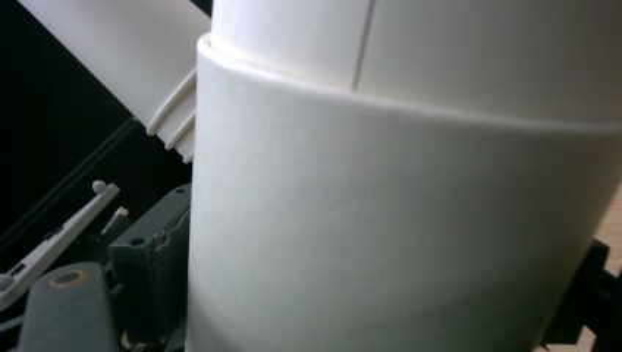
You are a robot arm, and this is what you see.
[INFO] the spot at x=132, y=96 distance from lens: 190 millimetres
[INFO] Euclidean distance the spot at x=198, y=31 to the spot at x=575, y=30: 191 millimetres
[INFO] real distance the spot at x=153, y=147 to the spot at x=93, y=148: 204 millimetres
